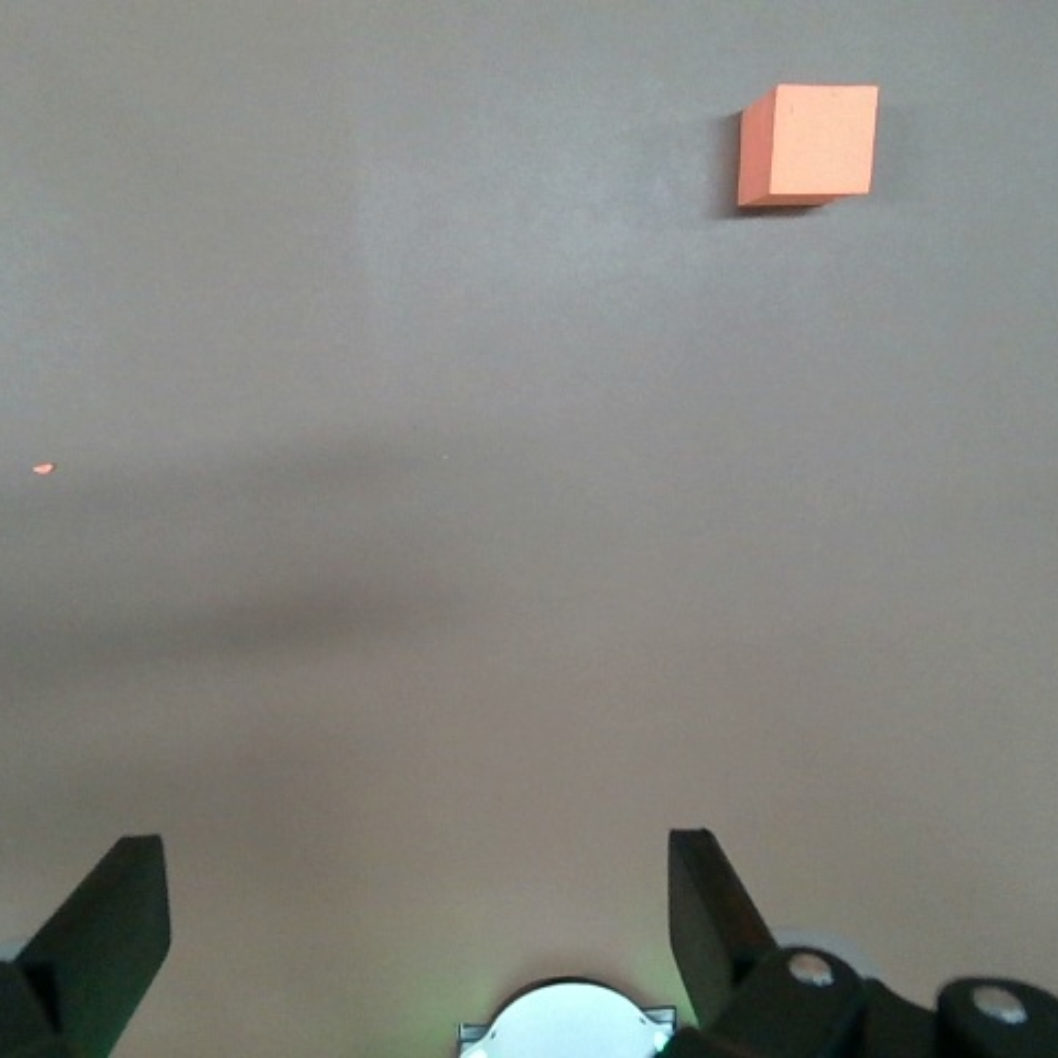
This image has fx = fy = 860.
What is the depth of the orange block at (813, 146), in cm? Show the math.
Physical span ~ 8.0 cm
Endpoints: (739, 146), (873, 146)
Span in the image = 873 - 739 = 134 px
Distance = focal length * physical span / span in the image = 860 * 8.0 / 134 = 51.3 cm
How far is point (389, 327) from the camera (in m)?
0.577
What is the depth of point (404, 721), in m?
0.650
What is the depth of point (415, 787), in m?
0.664
